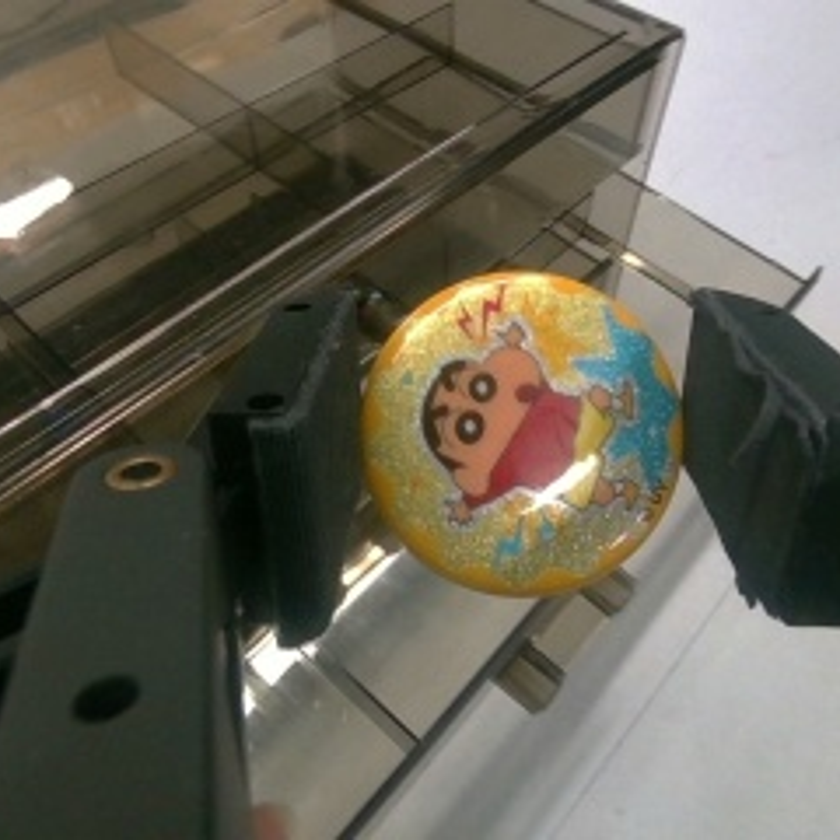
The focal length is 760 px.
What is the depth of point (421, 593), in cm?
20.5
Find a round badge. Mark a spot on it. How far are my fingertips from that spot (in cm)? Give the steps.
Where the fingertips would meet: pixel (506, 387), depth: about 10.8 cm
Round badge: pixel (519, 393), depth: about 9.2 cm
Ahead = object depth - fingertip depth = 9.2 - 10.8 = -1.6 cm
Right of the fingertips: about 0.1 cm
Down from the fingertips: about 0.1 cm
Distance = sqrt(ahead^2 + right^2 + down^2) = sqrt((-1.6)^2 + 0.1^2 + 0.1^2) = 1.6 cm
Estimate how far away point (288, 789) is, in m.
0.176
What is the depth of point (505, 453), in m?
0.092
